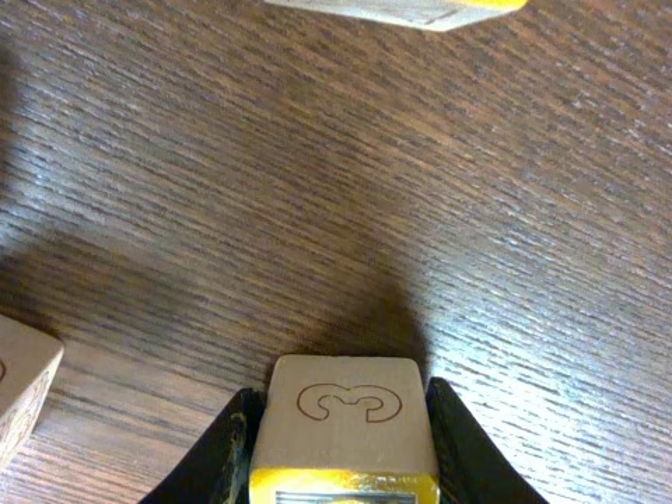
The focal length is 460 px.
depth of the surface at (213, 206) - 0.087 metres
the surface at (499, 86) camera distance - 0.081 metres
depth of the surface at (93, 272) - 0.091 metres
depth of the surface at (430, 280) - 0.094 metres
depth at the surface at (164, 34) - 0.076 metres
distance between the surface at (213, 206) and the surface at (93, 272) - 0.029 metres
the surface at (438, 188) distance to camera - 0.087 metres
